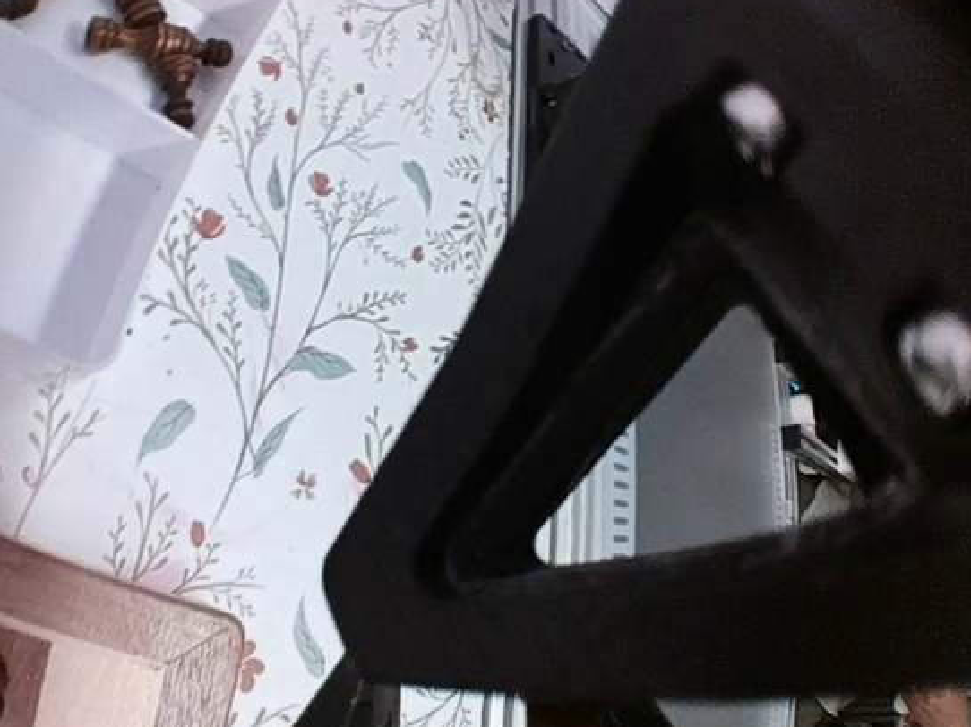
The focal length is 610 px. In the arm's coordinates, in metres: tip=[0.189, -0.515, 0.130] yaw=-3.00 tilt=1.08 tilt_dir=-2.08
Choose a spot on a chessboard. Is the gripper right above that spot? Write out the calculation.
Chessboard: at (58, 674)
Spot straight below the gripper: (199, 590)
Offset right in the picture: about -0.051 m
Offset up in the picture: about -0.023 m
Picture right, in the arm's axes = (cos(yaw), sin(yaw)) = (cos(-3.00), sin(-3.00)) = (-0.990, -0.141)
Picture up, in the arm's axes = (-sin(yaw), cos(yaw)) = (0.141, -0.990)
Move = offset right * picture right + offset up * picture up = -0.051 * (-0.990, -0.141) + (-0.023) * (0.141, -0.990) = (0.047, 0.030) m
New position = tip + move = (0.189, -0.515) + (0.047, 0.030) = (0.236, -0.485) m
Distance to move = sqrt(0.047^2 + 0.030^2) = 0.056 m
Lined up (within 0.02 m)? 0.056 >= 0.02, so no
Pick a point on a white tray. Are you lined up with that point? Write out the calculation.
White tray: at (49, 163)
Spot straight below the gripper: (199, 590)
Offset right in the picture: about -0.074 m
Offset up in the picture: about 0.124 m
Picture right, in the arm's axes = (cos(yaw), sin(yaw)) = (cos(-3.00), sin(-3.00)) = (-0.990, -0.141)
Picture up, in the arm's axes = (-sin(yaw), cos(yaw)) = (0.141, -0.990)
Move = offset right * picture right + offset up * picture up = -0.074 * (-0.990, -0.141) + 0.124 * (0.141, -0.990) = (0.091, -0.112) m
New position = tip + move = (0.189, -0.515) + (0.091, -0.112) = (0.280, -0.627) m
Distance to move = sqrt(0.091^2 + (-0.112)^2) = 0.144 m
Lined up (within 0.02 m)? 0.144 >= 0.02, so no
